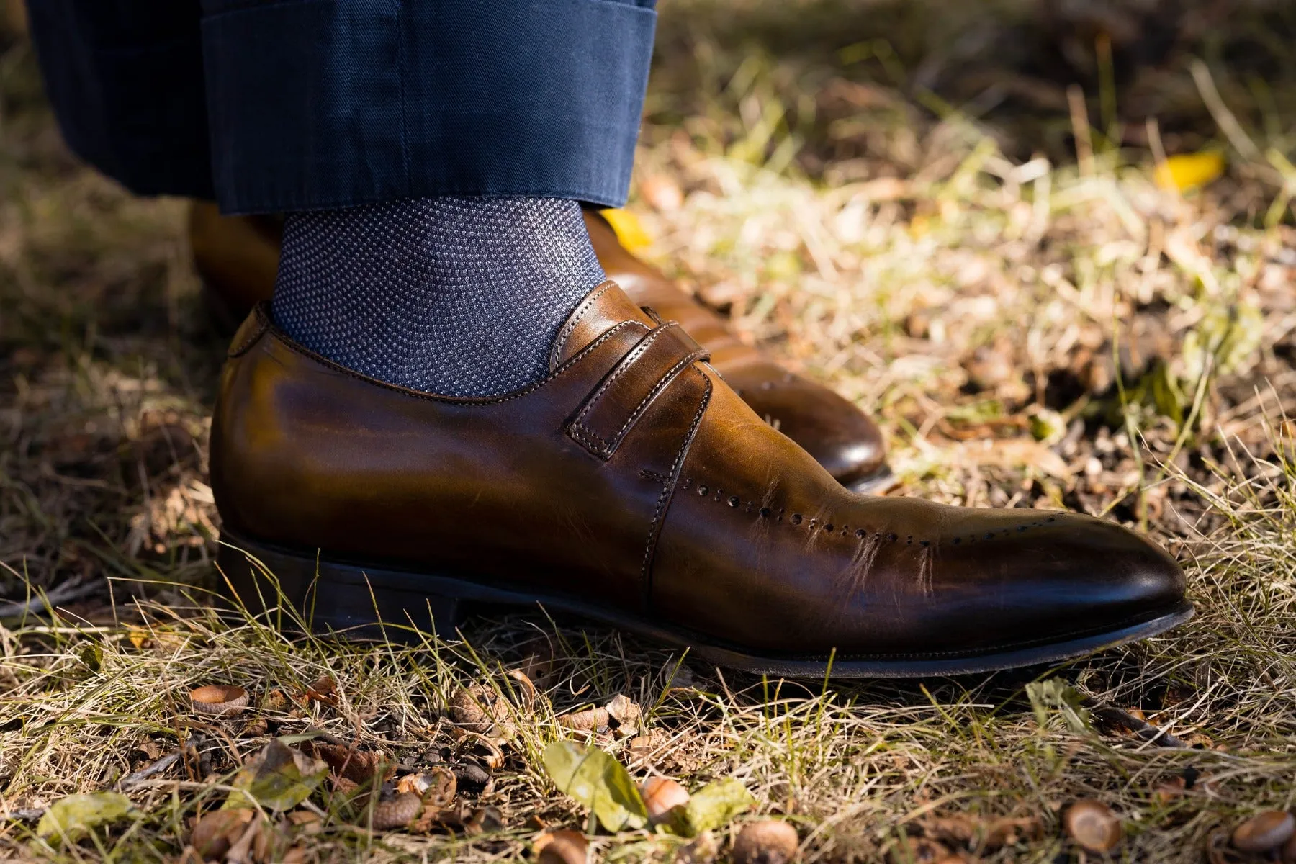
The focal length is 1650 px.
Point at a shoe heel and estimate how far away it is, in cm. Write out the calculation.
Location: (330, 595)
Edge pixels: (219, 569), (458, 623)
Size in pixels = sqrt((458 - 219)^2 + (623 - 569)^2) = 245 px
True size ≈ 7.6 cm
Distance from the camera = focal length * true size / size in pixels = 1650 * 7.6 / 245 = 51.2 cm
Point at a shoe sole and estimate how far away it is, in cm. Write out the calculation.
Location: (450, 603)
Edge pixels: (232, 587), (1189, 618)
Size in pixels = sqrt((1189 - 232)^2 + (618 - 587)^2) = 958 px
True size ≈ 29.8 cm
Distance from the camera = focal length * true size / size in pixels = 1650 * 29.8 / 958 = 51.3 cm
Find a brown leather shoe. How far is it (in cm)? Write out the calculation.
Location: (639, 515)
Edge pixels: (212, 446), (1191, 609)
Size in pixels = sqrt((1191 - 212)^2 + (609 - 446)^2) = 992 px
True size ≈ 29.2 cm
Distance from the camera = focal length * true size / size in pixels = 1650 * 29.2 / 992 = 48.6 cm
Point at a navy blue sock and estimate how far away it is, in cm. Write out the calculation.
Location: (437, 289)
Edge pixels: (276, 291), (603, 279)
Size in pixels = sqrt((603 - 276)^2 + (291 - 279)^2) = 327 px
True size ≈ 9.9 cm
Distance from the camera = focal length * true size / size in pixels = 1650 * 9.9 / 327 = 50.0 cm
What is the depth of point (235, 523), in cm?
52.1
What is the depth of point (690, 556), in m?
0.480
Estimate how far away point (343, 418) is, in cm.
49.8
